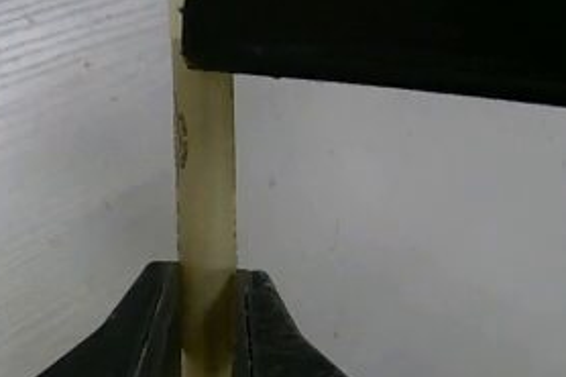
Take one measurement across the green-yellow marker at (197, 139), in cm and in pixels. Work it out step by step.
True size ≈ 1.1 cm
Edges: (174, 139), (233, 139)
Size in pixels = 233 - 174 = 59 px
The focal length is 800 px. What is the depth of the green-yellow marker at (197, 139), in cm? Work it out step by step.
Distance from the camera = focal length · true size / size in pixels = 800 · 1.1 / 59 = 14.9 cm
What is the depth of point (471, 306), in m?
0.344
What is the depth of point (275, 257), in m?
0.303
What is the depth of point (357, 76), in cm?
11.9
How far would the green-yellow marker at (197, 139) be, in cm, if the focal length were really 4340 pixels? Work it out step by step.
Distance from the camera = focal length · true size / size in pixels = 4340 · 1.1 / 59 = 80.9 cm
